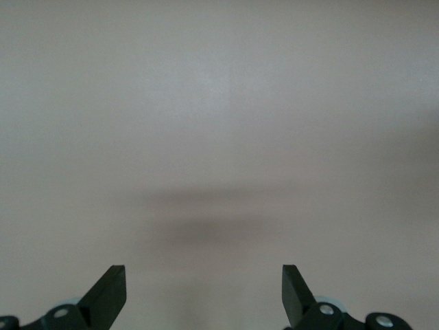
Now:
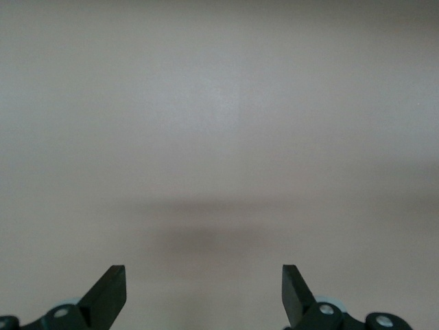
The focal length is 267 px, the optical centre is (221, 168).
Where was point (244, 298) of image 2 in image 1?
[242, 288]
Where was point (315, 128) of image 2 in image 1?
[310, 110]
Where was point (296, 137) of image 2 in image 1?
[291, 120]
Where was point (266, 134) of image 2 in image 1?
[259, 118]
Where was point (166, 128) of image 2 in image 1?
[154, 116]
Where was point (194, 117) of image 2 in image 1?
[183, 103]
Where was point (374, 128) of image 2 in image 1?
[373, 107]
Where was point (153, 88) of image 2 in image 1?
[139, 74]
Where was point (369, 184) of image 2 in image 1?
[369, 167]
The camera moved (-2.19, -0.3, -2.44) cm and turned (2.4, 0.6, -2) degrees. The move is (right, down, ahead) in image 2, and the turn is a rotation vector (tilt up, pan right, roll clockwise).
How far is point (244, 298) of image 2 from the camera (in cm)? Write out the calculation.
In image 1: (242, 288)
Lens distortion: small
Without the rotation = (242, 288) rotated by (-2.4, -0.6, 2) degrees = (235, 302)
Shift in x = 235 − 244 = -9 px, too small to triangulate
Estimated depth ≈ 63.8 cm
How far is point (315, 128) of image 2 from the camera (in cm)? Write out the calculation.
In image 1: (310, 110)
Lens distortion: small
Without the rotation = (310, 110) rotated by (-2.4, -0.6, 2) degrees = (308, 125)
Shift in x = 308 − 315 = -7 px, too small to triangulate
Estimated depth ≈ 59.5 cm
